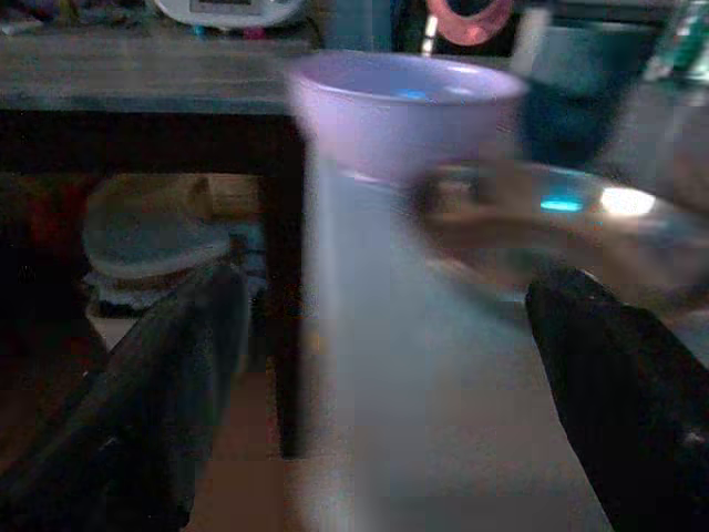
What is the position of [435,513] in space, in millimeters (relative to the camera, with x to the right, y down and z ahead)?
(21, 66, 116)

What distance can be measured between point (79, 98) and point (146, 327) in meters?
0.475

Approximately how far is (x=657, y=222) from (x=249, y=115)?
383 mm

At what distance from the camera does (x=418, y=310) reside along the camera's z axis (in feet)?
0.604

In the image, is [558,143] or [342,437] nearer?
[342,437]

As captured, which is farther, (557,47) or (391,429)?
(557,47)

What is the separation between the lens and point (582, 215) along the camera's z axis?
24.3 cm

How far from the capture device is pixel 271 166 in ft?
1.676

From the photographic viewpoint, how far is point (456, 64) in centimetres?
33.6

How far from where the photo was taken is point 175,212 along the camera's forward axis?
1.006m

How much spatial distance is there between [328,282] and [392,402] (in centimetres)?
7.4

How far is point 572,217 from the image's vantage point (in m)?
0.244

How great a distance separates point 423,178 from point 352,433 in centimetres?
13.7

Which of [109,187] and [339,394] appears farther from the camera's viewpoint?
[109,187]

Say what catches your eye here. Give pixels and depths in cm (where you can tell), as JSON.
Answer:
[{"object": "glass plate", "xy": [576, 222]}, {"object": "dark blue cup", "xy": [571, 111], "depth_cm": 29.1}, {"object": "lilac bowl", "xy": [404, 111], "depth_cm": 22.7}]

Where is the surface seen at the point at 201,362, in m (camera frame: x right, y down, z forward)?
(-0.026, 0.017, 0.075)

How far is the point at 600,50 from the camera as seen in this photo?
0.271 m

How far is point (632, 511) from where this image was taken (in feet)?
0.220
